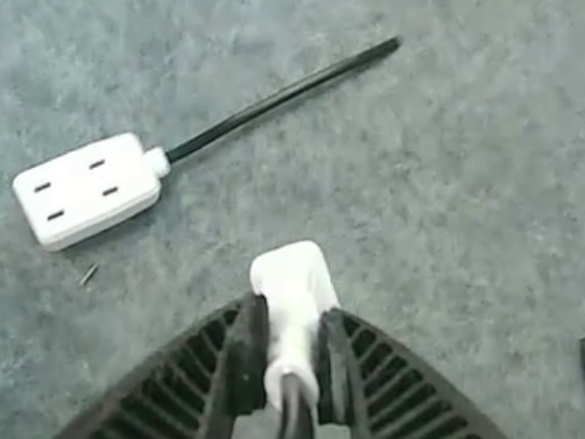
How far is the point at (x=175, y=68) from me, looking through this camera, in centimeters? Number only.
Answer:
33.2
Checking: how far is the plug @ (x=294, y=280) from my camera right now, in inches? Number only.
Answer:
6.0
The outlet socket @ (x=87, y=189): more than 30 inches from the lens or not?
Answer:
no
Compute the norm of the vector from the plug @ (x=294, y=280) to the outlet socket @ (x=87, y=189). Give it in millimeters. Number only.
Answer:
161
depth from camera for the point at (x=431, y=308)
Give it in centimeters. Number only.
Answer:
32.5
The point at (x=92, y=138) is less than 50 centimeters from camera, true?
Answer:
yes
